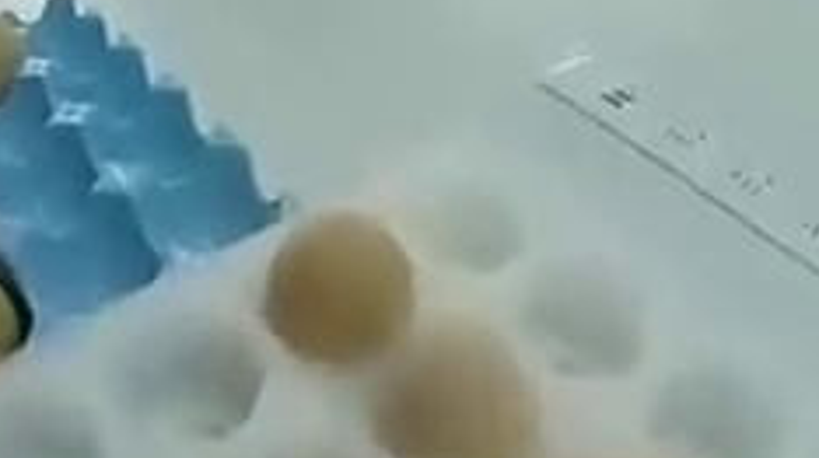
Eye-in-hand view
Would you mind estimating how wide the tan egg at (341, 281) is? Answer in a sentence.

The width of the tan egg at (341, 281) is 41 millimeters.

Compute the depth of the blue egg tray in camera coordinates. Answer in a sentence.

Seen from the camera, the blue egg tray lies at a depth of 237 millimeters.

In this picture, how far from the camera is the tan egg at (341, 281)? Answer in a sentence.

Relative to the camera, the tan egg at (341, 281) sits at a depth of 196 millimeters.

